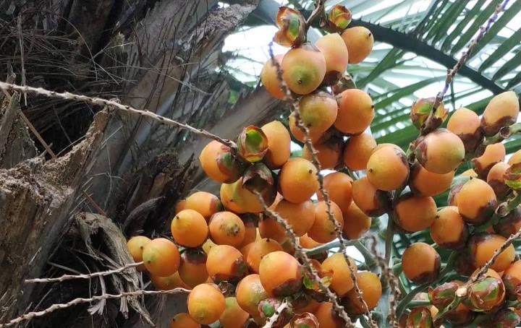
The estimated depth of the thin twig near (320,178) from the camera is 635 mm.
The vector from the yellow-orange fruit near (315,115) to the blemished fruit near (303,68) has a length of 38 mm.
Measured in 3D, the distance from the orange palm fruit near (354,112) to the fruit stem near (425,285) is 155 mm.
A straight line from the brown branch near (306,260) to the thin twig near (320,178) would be 58 mm long.
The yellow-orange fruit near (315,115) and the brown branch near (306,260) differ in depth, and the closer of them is the brown branch.
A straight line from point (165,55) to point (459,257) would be 403 mm long.
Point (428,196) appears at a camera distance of 751 mm.
